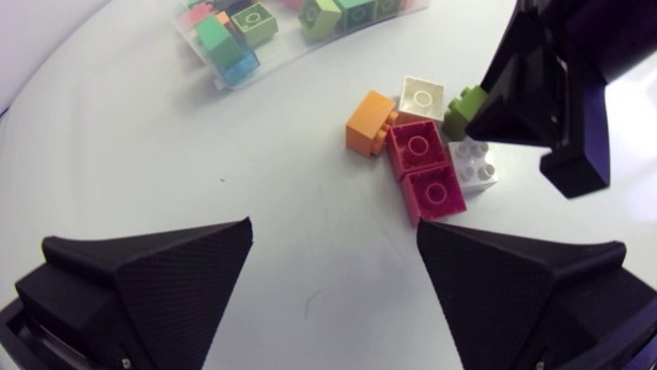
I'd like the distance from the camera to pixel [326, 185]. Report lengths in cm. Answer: 18.7
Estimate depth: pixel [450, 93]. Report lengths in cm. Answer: 20.3
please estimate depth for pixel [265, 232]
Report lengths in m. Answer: 0.180
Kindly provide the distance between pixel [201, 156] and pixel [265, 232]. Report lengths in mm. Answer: 79
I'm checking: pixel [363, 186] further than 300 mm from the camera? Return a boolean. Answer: false
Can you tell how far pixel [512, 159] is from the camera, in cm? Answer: 18.3
